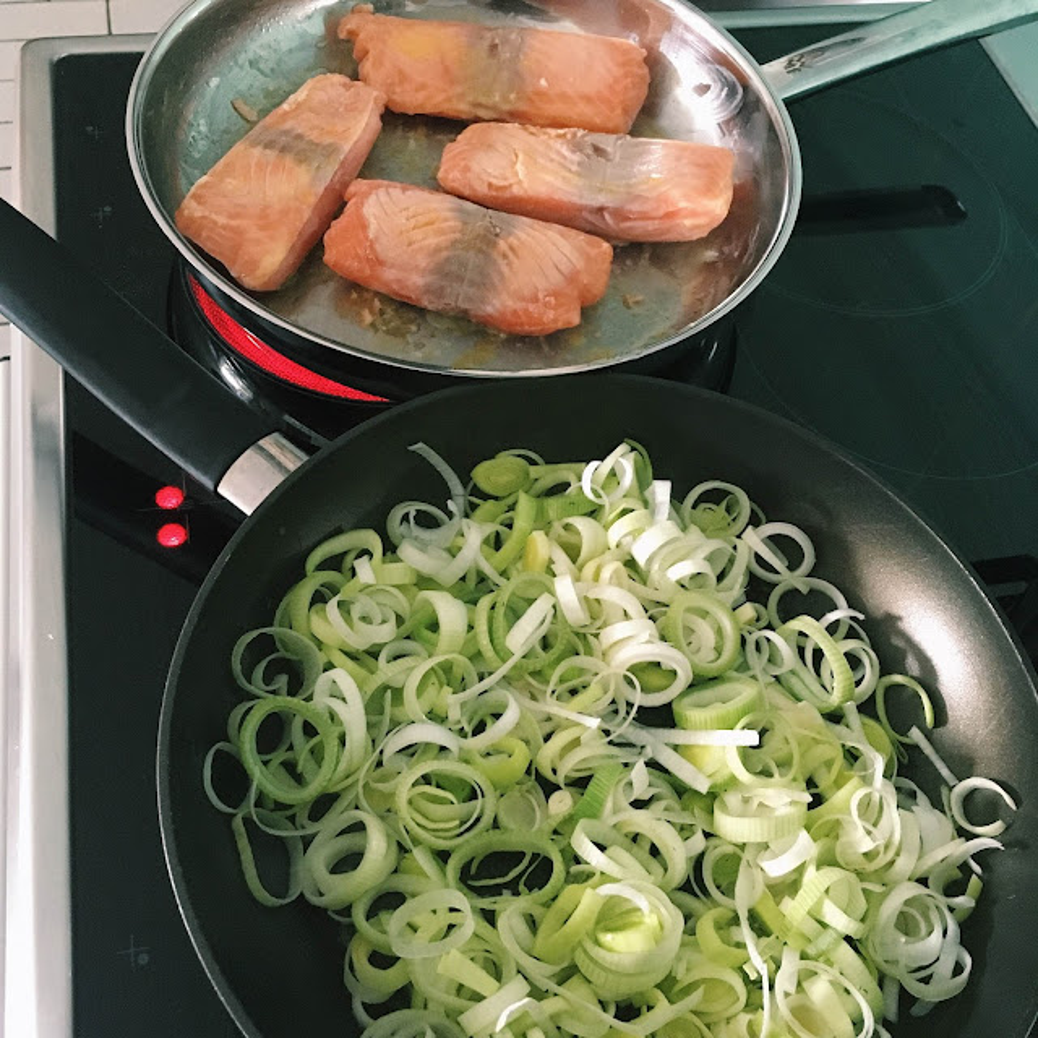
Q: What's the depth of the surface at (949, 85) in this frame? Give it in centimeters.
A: The camera is 76.1 centimetres from the surface at (949, 85).
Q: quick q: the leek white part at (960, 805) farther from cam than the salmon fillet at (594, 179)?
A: nope
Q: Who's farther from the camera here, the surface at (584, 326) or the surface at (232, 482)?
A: The surface at (584, 326) is further.
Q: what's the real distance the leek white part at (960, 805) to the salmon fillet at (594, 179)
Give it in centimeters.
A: Best guess: 27.2 centimetres.
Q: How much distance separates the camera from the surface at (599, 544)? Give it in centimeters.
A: Approximately 57.4 centimetres.
